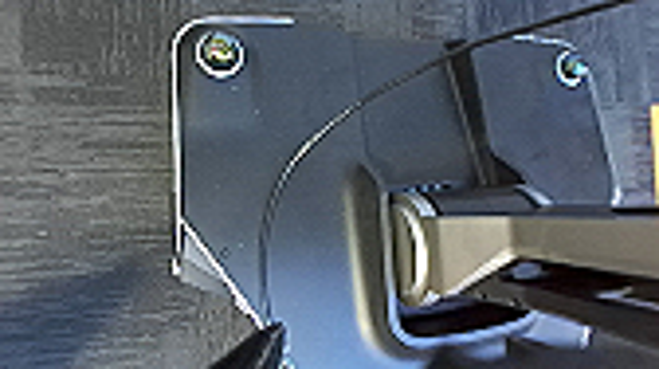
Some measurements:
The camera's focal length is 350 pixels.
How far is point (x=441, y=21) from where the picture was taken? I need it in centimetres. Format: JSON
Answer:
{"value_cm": 82.9}
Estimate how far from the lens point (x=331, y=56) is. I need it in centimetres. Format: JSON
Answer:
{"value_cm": 46.3}
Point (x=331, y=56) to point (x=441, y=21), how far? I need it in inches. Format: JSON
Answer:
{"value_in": 19.9}
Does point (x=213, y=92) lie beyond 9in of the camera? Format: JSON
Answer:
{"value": true}
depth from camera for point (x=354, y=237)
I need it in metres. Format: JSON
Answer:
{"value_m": 0.415}
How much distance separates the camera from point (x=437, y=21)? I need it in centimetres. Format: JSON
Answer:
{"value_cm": 82.6}
